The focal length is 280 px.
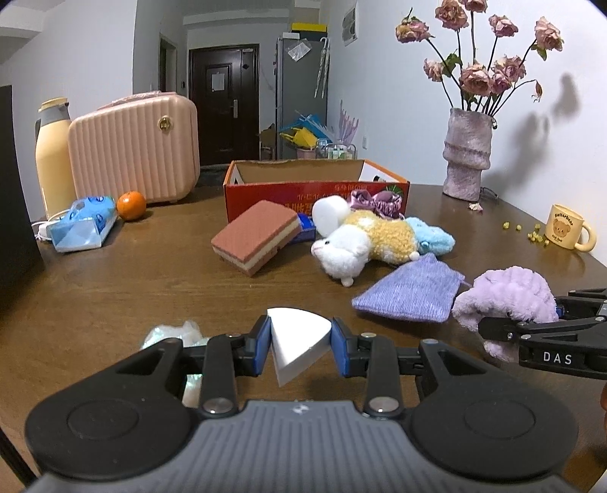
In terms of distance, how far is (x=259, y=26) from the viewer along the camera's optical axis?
353.6 cm

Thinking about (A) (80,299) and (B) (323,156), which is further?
(B) (323,156)

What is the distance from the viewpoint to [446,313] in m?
0.217

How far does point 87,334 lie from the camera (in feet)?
0.743

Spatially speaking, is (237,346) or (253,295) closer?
(237,346)

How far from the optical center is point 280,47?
245.5cm

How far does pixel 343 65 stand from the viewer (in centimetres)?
217.1

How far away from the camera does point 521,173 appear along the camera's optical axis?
636mm

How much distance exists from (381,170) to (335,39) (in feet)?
8.517

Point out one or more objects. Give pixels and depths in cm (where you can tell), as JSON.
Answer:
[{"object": "red cardboard box", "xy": [315, 190], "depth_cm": 46.1}, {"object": "crumpled iridescent plastic wad", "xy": [178, 334]}, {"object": "blue plush", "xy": [434, 239], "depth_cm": 36.2}, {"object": "brown layered sponge", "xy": [256, 235], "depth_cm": 33.8}, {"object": "white wedge sponge", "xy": [298, 343], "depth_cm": 13.5}]

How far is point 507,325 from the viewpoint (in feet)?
0.543

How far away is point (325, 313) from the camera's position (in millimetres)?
280

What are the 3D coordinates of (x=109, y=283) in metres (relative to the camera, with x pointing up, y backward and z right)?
(-0.040, -0.308, -0.252)

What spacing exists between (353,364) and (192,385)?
0.378 feet

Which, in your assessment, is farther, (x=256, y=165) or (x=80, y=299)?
(x=256, y=165)

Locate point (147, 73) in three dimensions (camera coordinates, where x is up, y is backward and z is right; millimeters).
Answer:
(1961, -2299, -1686)

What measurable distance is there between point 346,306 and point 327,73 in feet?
10.265

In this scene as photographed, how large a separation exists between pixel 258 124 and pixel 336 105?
234.8 cm
